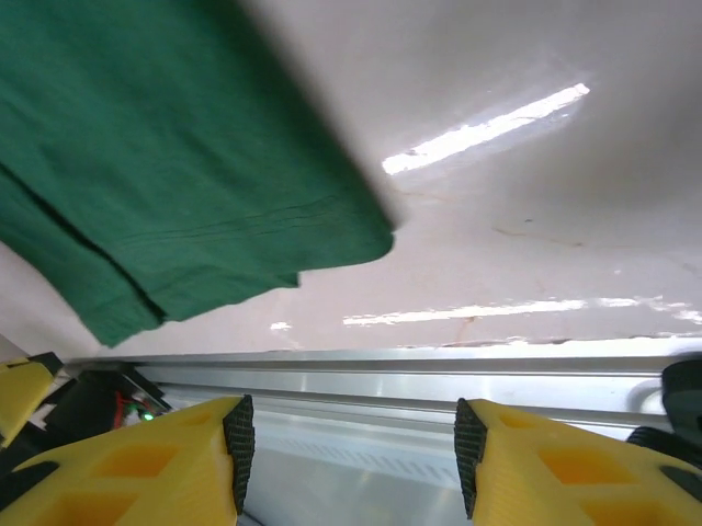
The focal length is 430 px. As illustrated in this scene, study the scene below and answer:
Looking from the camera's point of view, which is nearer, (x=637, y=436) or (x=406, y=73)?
(x=406, y=73)

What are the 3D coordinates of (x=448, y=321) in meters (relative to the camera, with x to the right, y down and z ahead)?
(0.034, 0.020, 0.149)

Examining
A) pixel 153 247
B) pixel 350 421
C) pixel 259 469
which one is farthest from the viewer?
pixel 259 469

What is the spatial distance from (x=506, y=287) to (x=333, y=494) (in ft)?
1.15

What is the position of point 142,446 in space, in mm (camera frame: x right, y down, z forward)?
(-34, 30, 71)

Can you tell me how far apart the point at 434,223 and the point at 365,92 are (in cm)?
4.0

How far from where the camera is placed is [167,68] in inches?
4.53

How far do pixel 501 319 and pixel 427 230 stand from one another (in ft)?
0.13

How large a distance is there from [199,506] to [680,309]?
4.54 inches

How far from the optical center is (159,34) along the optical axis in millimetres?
109

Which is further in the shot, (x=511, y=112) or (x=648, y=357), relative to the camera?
(x=648, y=357)

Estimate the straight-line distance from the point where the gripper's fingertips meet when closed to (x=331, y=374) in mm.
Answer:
127

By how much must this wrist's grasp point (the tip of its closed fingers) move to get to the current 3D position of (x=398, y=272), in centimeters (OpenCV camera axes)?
(1.5, -3.1, 4.7)

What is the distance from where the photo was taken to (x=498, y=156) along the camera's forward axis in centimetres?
9.8

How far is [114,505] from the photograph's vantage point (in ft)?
0.19

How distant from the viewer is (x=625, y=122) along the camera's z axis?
0.08 meters

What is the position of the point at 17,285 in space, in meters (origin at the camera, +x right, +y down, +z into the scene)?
(-0.284, 0.019, 0.365)

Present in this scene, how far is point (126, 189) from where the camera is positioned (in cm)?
16.6

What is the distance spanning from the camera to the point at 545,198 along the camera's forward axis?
10.0cm

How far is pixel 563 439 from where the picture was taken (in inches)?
2.78

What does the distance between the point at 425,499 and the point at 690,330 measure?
0.791ft

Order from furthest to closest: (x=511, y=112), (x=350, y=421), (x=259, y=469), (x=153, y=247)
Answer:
(x=259, y=469)
(x=350, y=421)
(x=153, y=247)
(x=511, y=112)

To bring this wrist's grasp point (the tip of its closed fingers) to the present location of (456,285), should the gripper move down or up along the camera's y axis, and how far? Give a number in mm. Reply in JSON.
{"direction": "up", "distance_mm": 27}

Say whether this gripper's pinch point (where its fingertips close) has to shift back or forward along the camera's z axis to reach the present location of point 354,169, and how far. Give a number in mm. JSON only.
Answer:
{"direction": "forward", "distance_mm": 25}

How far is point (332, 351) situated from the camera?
0.20 m

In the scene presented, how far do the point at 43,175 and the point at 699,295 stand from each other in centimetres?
24.1
